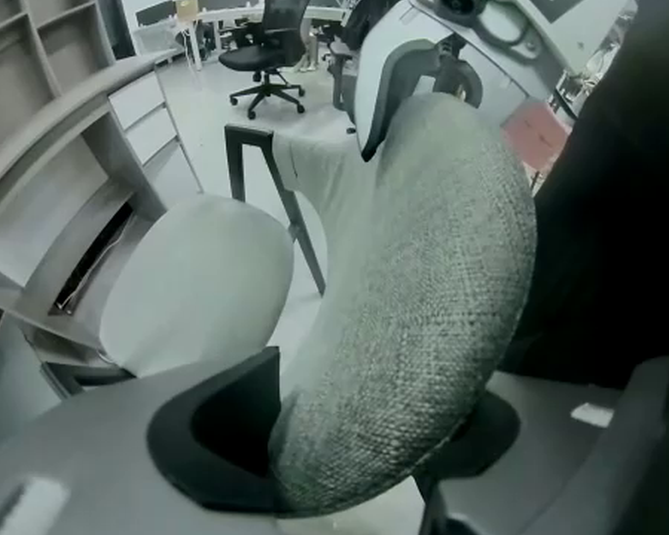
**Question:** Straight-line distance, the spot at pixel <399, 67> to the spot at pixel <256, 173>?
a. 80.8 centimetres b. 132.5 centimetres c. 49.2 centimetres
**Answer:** b

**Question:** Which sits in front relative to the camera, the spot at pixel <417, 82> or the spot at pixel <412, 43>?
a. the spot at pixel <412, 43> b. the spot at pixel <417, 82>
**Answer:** a

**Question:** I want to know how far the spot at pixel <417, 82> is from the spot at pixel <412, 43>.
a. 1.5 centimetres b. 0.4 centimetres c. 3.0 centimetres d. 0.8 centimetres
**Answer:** c

